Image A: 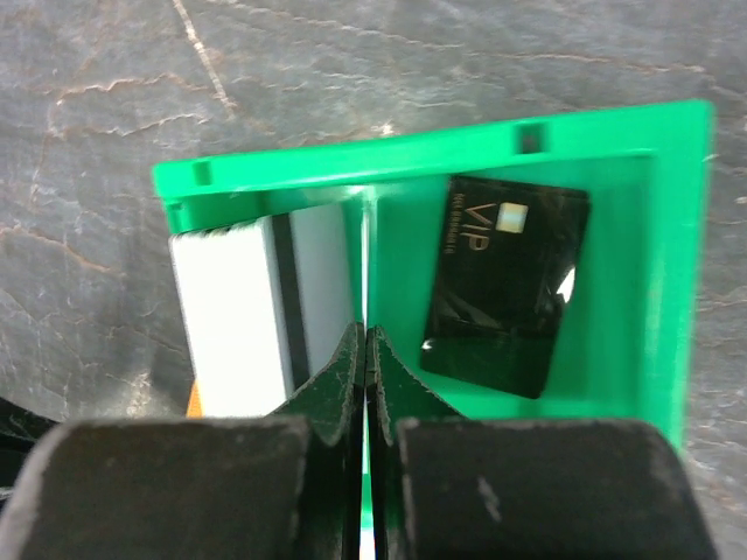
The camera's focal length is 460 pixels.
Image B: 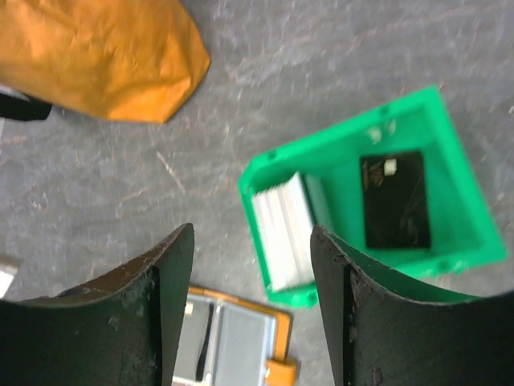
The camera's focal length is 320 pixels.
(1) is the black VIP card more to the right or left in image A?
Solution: right
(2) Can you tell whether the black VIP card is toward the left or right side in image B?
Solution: right
